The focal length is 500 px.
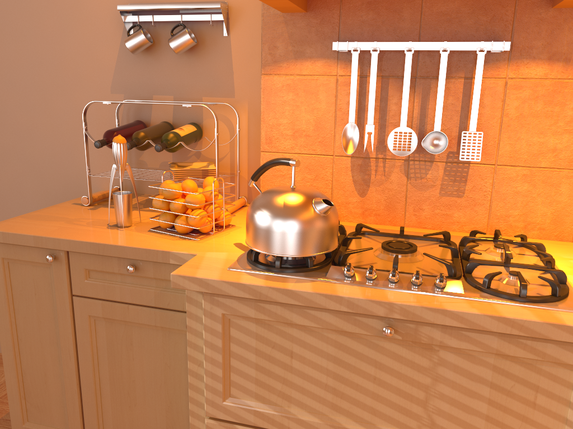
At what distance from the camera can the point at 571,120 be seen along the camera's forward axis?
56.4 inches

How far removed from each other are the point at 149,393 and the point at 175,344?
21cm

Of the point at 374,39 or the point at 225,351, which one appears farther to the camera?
the point at 374,39

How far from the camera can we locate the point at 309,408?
1.20 metres

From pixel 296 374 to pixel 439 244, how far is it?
1.64 feet

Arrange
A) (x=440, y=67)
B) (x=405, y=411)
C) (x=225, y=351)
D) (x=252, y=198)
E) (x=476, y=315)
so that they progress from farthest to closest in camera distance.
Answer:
(x=252, y=198), (x=440, y=67), (x=225, y=351), (x=405, y=411), (x=476, y=315)

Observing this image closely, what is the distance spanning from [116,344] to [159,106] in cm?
92

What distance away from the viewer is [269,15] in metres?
1.59

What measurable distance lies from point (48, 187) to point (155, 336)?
106 centimetres

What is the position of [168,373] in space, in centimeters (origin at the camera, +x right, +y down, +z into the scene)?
(-35, 48, 148)

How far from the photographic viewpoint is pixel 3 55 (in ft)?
6.78

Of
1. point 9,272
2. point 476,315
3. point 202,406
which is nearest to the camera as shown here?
point 476,315

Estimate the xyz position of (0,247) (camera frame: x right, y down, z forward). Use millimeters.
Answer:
(-882, 103, 1531)

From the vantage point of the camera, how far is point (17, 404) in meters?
1.67

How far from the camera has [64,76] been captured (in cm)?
201

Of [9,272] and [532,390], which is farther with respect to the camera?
[9,272]

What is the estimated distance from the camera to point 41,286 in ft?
5.04

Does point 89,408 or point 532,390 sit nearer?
point 532,390

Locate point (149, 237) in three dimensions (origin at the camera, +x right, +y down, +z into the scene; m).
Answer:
(-0.40, 0.07, 1.46)

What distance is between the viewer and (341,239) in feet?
4.70

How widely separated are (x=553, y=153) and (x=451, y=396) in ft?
2.65

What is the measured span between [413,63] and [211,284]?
910 mm

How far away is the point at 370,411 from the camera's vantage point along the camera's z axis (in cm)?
116
